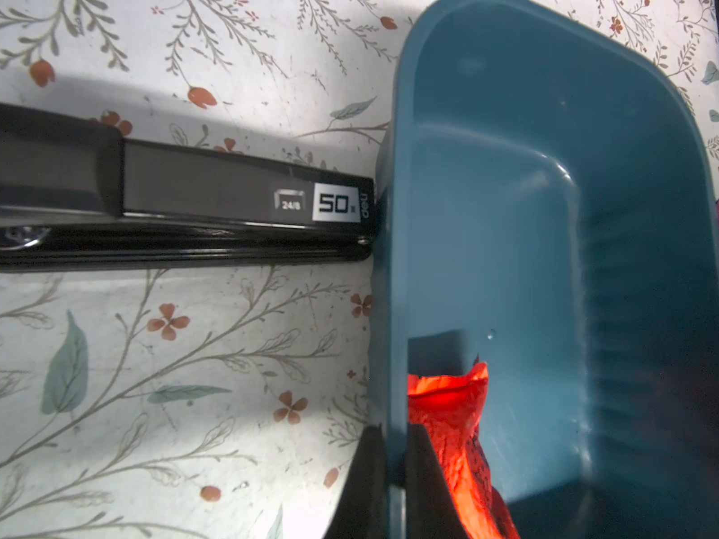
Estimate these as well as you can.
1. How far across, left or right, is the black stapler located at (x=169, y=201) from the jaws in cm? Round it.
left: 7
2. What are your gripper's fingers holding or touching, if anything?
The gripper's fingers are on either side of the blue container's rim.
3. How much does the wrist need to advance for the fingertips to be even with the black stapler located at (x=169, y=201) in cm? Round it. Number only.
3
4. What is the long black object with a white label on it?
A stapler
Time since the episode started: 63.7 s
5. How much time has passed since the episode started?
63.7 s
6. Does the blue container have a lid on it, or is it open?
Open, no lid
